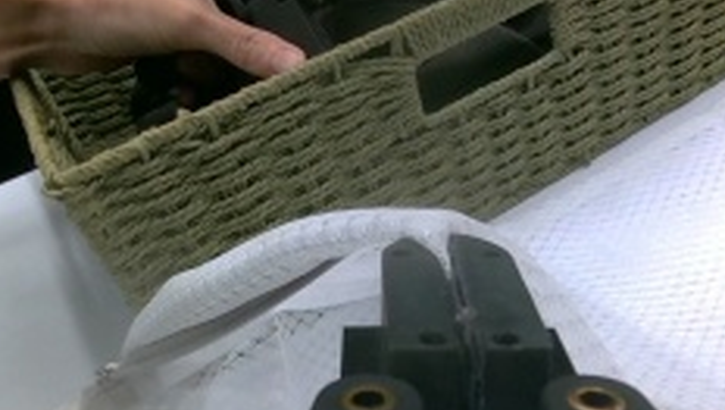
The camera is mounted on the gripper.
### How distant is the spot at pixel (517, 367) from the spot at pixel (664, 82), in centimetres?
35.0 centimeters

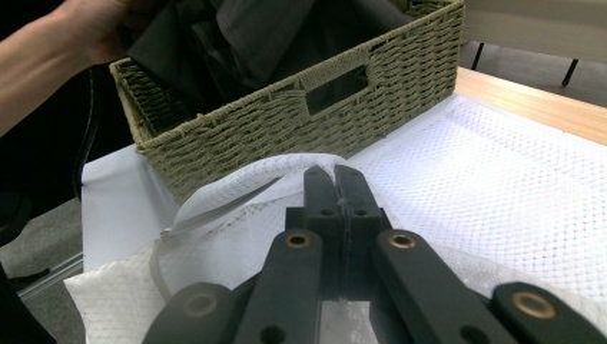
### How distant is the spot at pixel (20, 145) from the basket seen at (287, 122), in centimetres?
128.0 centimeters

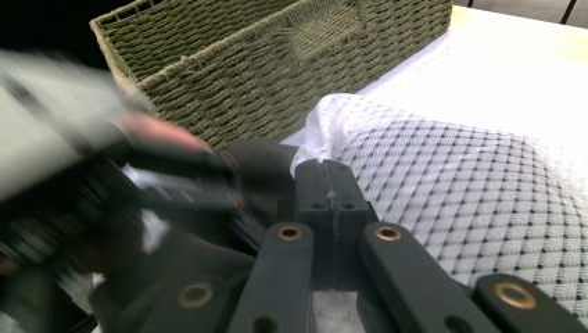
### How distant is the spot at pixel (262, 117) from the spot at pixel (315, 229), in centimetres?
23.4 centimeters

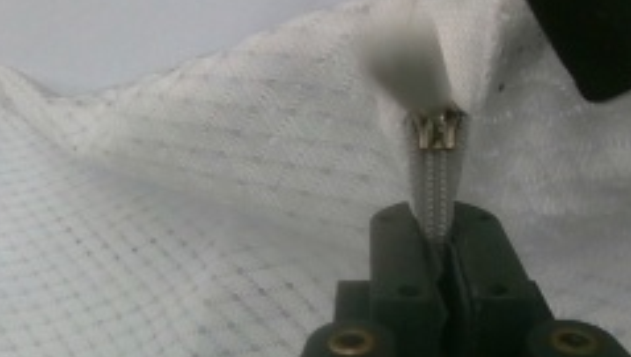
### How distant is the spot at pixel (212, 181) from the zipper tape seen at (431, 181), in centimetres?
7.8 centimeters

